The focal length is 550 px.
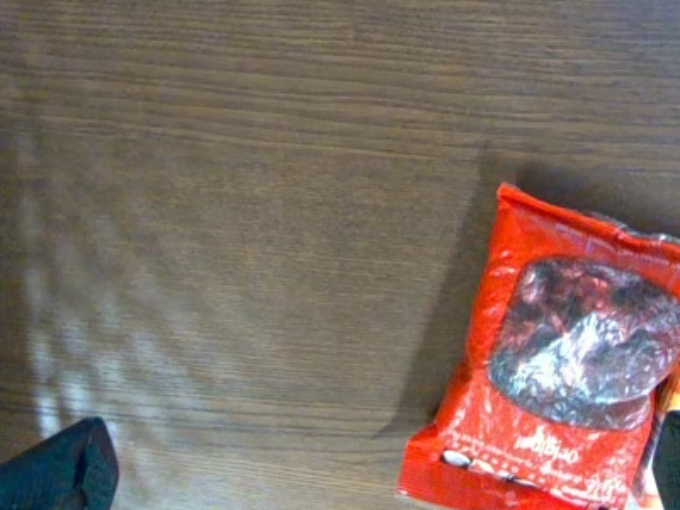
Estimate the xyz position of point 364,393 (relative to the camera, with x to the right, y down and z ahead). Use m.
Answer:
(0.014, 0.075, 0.300)

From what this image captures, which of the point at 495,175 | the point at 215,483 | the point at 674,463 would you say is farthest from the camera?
the point at 215,483

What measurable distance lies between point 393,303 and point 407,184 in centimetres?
6.2

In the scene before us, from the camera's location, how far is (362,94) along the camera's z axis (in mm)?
269

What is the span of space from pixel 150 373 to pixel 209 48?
0.180 m

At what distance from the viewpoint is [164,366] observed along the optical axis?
32.0 cm

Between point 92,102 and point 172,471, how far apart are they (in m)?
0.211

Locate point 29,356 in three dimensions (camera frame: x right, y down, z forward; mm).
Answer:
(-178, 58, 335)

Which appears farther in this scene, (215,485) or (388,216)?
(215,485)

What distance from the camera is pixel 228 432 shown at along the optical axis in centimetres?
32.1

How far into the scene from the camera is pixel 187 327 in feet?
1.025

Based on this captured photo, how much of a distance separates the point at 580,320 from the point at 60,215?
0.274m

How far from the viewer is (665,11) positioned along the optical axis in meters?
0.235

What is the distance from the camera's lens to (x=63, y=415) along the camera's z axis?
1.114 ft

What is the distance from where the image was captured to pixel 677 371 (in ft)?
0.792

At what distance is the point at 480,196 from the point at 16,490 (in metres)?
0.230

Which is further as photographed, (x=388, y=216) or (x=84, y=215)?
(x=84, y=215)

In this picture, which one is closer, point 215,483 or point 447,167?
point 447,167

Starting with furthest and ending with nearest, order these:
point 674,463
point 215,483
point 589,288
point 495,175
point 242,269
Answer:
point 215,483 > point 242,269 > point 495,175 > point 589,288 > point 674,463

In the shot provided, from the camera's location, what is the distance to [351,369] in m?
0.299

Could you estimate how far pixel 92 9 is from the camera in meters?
0.287

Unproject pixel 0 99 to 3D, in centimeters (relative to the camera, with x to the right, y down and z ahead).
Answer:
(-17.9, -8.3, 30.7)

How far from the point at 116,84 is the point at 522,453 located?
274 millimetres
